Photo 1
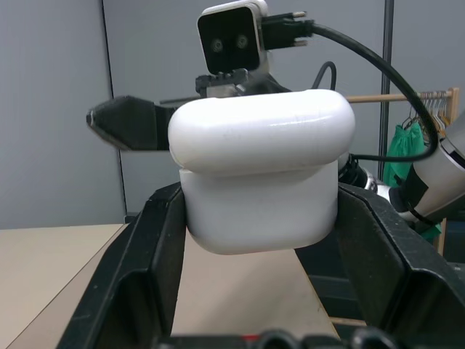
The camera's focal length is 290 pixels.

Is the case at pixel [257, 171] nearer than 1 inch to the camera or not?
no
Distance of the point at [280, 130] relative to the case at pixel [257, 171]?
That's roughly 0.5 inches.
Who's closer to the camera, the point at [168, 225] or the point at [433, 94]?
That would be the point at [168, 225].
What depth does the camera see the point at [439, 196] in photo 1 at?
Estimated at 10.6 inches.
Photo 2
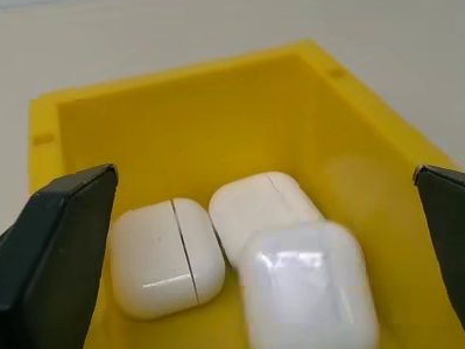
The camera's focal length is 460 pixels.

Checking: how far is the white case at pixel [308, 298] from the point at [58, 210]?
I'd say 4.2 inches.
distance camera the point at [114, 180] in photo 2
4.1 inches from the camera.
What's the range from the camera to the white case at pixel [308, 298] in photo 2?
Estimated at 6.1 inches.
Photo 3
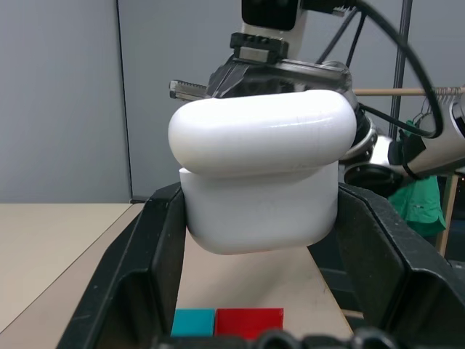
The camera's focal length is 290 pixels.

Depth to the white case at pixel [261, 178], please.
It's roughly 3.4 inches from the lens.
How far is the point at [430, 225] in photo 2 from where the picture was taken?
Its depth is about 3.9 inches.
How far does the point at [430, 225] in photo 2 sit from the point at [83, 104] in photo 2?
Estimated: 4.8 inches.
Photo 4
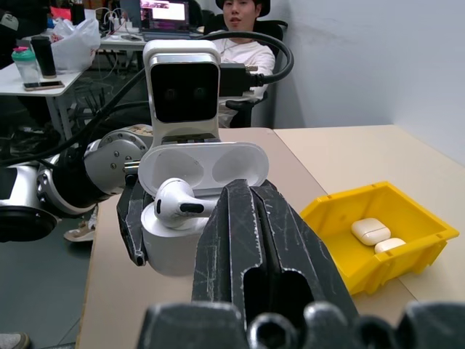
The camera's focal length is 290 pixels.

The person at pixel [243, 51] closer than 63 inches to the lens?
yes
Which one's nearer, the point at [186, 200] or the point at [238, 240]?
It's the point at [238, 240].
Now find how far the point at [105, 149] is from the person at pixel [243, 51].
Approximately 40.2 inches.
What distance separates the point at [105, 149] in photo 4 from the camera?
9.6 inches or so.
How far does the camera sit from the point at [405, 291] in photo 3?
The depth is 2.4 inches.
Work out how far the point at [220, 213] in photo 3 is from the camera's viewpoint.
Looks like 3.5 inches.
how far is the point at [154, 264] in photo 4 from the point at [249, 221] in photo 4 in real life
That's roughly 3.1 inches.
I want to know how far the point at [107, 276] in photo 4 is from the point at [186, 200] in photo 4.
Looks like 10.8 inches.
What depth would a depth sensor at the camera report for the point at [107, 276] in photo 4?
It's about 13.0 inches away.
